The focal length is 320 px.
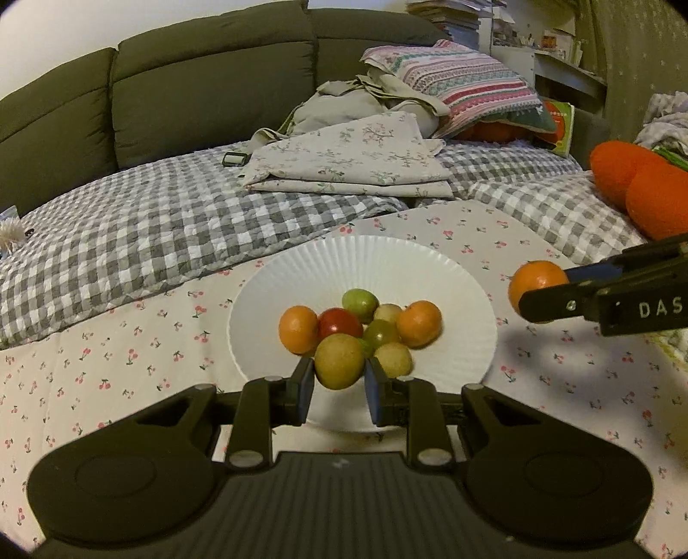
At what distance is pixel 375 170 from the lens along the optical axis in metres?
0.466

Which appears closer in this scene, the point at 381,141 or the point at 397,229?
the point at 397,229

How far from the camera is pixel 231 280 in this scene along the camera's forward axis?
34.4cm

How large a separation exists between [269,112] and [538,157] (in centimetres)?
66.6

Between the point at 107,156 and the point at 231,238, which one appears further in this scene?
the point at 107,156

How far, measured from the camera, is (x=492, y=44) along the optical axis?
1055 millimetres

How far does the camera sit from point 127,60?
575 mm

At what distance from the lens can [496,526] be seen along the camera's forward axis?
38mm

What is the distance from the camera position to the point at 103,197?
1.611ft

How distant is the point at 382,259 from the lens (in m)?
0.318

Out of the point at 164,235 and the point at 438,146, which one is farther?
the point at 438,146

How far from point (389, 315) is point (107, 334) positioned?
11.92 inches

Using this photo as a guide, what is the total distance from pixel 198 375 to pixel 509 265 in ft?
1.116

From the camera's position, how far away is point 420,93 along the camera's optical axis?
1.768 ft

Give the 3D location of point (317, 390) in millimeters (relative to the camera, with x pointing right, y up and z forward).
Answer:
(-15, -70, 213)

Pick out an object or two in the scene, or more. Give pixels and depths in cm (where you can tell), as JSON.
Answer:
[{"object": "grey checked blanket", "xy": [129, 241], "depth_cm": 33.3}, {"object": "small yellow-green fruit", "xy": [340, 361], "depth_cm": 14.5}, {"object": "striped pillow", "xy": [465, 86], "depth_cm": 52.5}, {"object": "orange plush", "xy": [637, 189]}, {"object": "white ribbed plate", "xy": [465, 301], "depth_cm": 26.3}, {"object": "cherry-print cloth", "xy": [129, 357], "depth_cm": 26.2}]

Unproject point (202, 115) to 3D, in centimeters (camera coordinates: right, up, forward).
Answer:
(-34.9, 44.2, 67.5)

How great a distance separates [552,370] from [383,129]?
477 mm
